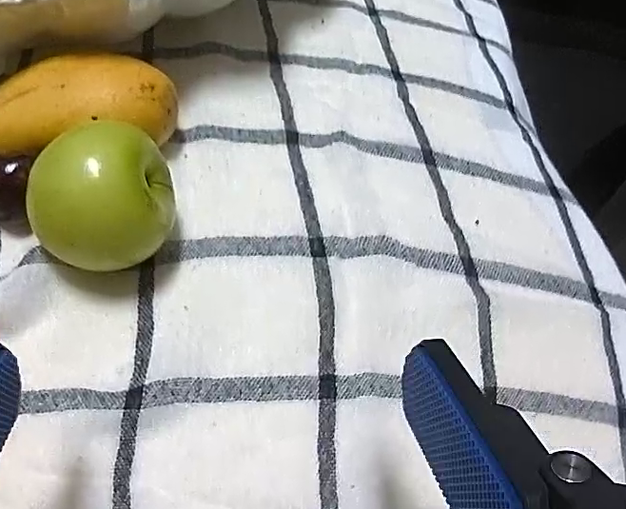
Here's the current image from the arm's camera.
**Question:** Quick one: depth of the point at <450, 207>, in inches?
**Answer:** 9.3

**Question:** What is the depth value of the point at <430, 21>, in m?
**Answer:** 0.308

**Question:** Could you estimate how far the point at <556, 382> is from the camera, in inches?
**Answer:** 8.0

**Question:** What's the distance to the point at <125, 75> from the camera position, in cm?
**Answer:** 19.6

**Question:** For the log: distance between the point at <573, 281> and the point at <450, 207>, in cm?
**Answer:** 6.2

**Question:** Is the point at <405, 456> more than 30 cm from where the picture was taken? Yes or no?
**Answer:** No.

